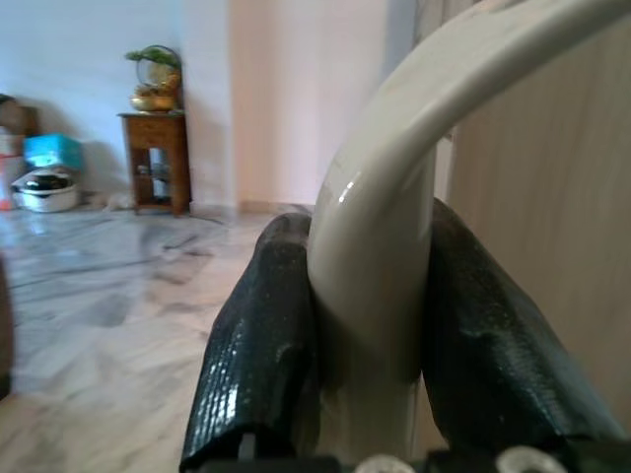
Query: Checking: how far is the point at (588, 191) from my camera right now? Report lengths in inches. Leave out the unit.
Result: 26.5
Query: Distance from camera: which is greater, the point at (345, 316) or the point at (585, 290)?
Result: point at (585, 290)
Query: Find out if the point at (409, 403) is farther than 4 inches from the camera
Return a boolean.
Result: false
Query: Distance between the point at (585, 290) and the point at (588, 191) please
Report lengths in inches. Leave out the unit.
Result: 7.4
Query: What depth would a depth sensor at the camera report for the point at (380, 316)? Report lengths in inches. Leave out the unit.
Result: 2.6
